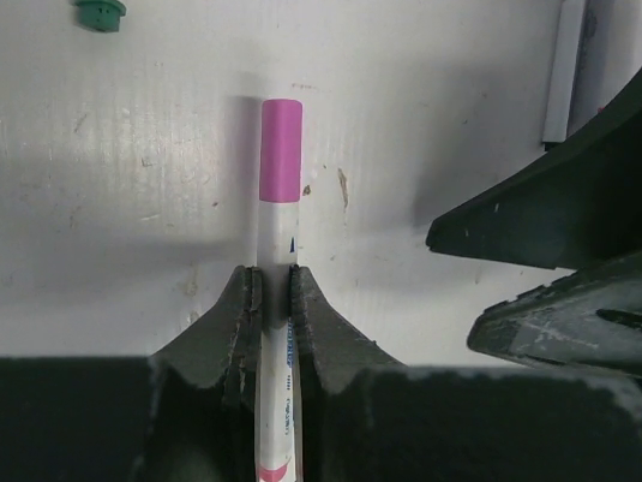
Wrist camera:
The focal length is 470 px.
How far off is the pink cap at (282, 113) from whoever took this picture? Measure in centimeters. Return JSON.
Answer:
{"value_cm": 13.6}
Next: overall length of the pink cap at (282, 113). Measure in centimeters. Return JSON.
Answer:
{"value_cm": 2.9}
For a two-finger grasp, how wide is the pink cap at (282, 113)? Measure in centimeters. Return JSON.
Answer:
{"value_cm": 1.2}
